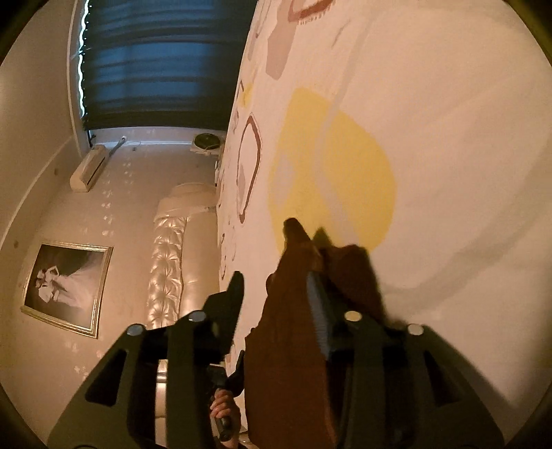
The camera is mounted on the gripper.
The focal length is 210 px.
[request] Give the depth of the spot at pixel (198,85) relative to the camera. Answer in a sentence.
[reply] Measured from the camera, the spot at pixel (198,85) is 2129 mm away.
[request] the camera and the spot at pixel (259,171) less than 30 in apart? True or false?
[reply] true
